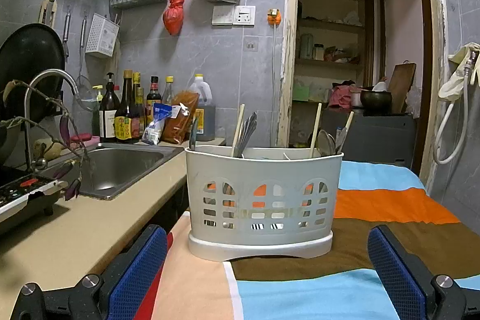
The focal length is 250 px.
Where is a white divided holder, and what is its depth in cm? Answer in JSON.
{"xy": [259, 205], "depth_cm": 27.0}
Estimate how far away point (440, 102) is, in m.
0.919
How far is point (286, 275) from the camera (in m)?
0.255
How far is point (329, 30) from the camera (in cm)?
210.6
